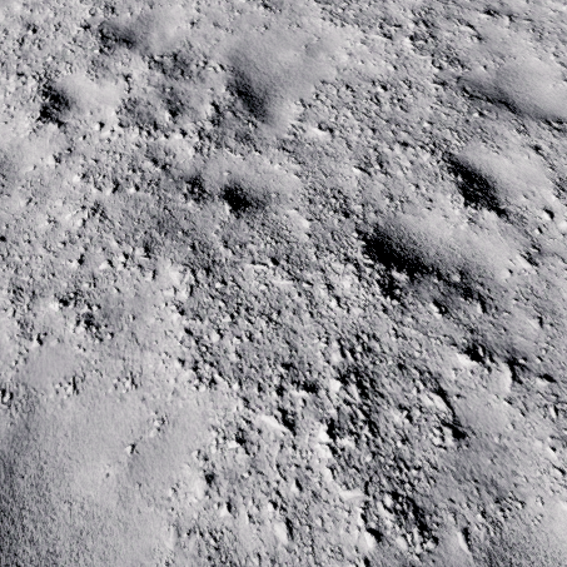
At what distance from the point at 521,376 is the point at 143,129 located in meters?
3.75

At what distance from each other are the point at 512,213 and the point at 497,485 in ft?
6.64

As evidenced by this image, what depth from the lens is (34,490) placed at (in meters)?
2.44

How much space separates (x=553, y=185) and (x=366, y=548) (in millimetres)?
3089

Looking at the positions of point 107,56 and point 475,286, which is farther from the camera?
point 107,56

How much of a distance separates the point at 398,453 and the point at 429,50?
402 centimetres

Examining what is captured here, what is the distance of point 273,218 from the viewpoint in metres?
3.25

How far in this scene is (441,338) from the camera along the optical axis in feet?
8.98

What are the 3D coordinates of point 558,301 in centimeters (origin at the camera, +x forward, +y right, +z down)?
(283, 197, 11)

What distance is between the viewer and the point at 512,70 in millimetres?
3919

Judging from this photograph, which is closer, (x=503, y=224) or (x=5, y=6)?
(x=503, y=224)

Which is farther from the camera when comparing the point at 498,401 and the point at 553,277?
the point at 553,277

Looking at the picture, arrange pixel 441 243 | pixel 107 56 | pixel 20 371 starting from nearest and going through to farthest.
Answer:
pixel 20 371 < pixel 441 243 < pixel 107 56

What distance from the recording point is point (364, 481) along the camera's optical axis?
238cm

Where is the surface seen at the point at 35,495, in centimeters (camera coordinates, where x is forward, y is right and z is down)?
(243, -140, 118)

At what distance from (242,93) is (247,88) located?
9cm

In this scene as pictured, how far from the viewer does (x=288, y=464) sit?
244 centimetres

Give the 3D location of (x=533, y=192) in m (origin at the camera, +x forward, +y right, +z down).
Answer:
(3.27, 2.12, -0.78)

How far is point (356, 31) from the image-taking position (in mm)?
4303

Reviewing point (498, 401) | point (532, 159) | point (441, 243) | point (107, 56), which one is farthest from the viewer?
point (107, 56)

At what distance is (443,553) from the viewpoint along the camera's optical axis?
7.28 feet

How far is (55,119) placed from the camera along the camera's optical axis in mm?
3899

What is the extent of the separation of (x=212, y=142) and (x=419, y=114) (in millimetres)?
2017
